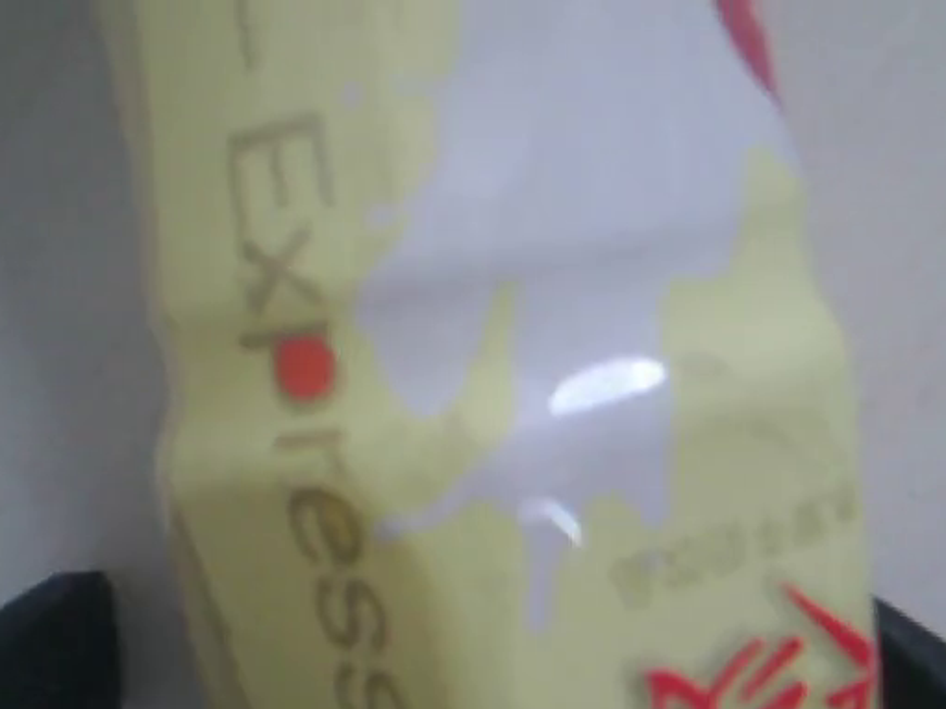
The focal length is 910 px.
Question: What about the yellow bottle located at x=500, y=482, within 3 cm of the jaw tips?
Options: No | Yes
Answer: No

